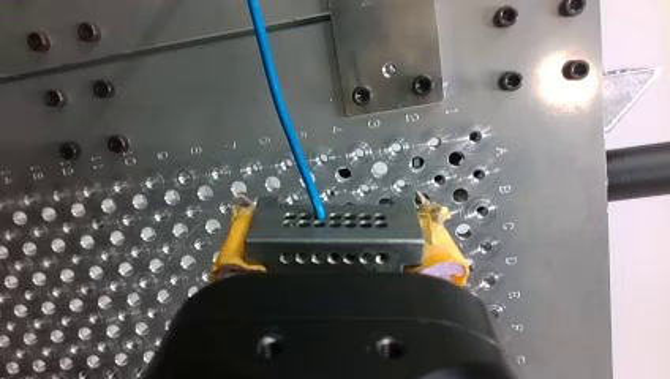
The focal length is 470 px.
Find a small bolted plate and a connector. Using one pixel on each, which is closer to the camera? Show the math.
Small bolted plate: pixel (387, 51), depth ≈ 24.5 cm
Connector: pixel (332, 251), depth ≈ 11.1 cm
Compare the depths: 11.1 < 24.5
Closer to the camera: connector
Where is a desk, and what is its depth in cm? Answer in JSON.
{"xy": [119, 261], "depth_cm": 29.0}
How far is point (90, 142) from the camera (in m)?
0.275
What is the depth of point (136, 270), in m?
0.290
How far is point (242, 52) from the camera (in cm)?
25.4
